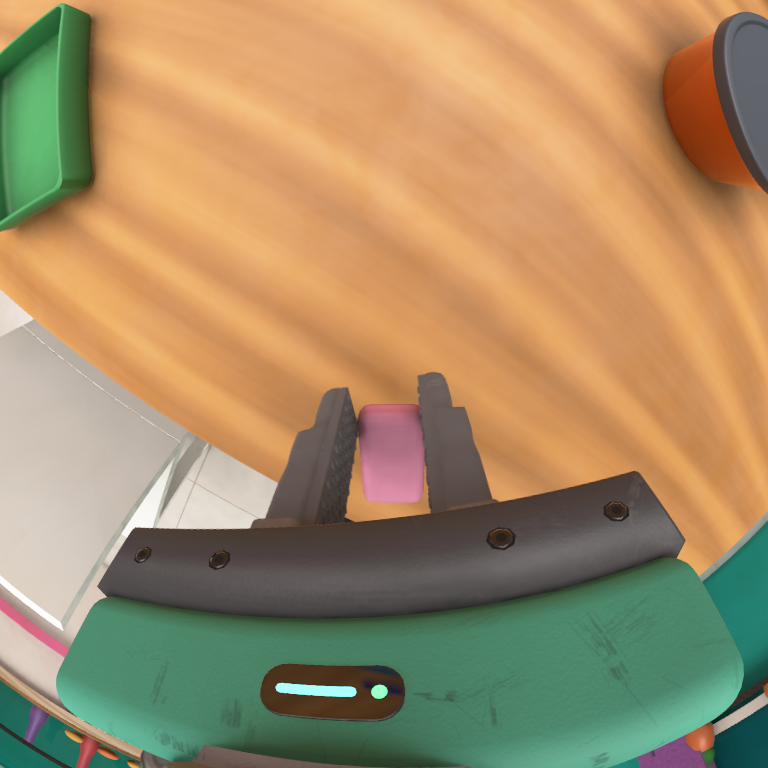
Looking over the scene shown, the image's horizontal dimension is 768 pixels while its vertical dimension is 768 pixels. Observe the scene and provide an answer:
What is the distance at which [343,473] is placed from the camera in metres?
0.12

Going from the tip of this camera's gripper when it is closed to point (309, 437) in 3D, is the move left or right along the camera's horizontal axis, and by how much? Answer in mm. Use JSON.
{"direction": "left", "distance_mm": 25}

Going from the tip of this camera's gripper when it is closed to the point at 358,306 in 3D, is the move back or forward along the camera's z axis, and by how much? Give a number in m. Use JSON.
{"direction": "forward", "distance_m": 0.039}

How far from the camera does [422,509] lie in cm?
25.4

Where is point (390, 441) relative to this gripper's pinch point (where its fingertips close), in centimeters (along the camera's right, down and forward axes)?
(0.1, 1.6, -0.1)

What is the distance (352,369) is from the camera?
207 mm

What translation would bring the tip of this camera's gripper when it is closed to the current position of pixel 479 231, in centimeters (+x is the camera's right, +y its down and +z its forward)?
(4.6, -8.2, 1.9)

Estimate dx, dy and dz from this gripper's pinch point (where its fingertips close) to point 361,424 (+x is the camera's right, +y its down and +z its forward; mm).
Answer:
(-10, 9, -2)

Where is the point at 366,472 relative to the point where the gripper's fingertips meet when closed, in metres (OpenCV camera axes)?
(-0.009, 0.031, 0.008)

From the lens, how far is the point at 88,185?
0.15 meters

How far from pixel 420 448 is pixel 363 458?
0.03 meters

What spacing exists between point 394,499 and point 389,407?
0.04 m

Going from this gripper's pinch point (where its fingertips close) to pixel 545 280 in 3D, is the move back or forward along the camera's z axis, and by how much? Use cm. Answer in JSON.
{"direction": "forward", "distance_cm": 2.9}

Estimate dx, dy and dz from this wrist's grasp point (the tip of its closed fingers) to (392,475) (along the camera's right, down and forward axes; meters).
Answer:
(0.002, 0.032, 0.008)

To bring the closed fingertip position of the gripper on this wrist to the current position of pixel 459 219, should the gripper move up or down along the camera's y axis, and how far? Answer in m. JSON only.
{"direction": "up", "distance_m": 0.087}

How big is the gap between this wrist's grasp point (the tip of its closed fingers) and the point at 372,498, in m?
0.05

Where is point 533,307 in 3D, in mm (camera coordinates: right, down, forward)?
(80, -41, 188)

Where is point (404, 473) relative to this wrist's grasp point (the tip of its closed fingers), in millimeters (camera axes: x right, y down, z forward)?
(8, 31, 7)

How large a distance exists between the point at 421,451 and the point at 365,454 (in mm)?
23

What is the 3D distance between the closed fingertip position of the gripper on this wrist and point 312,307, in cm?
7.2
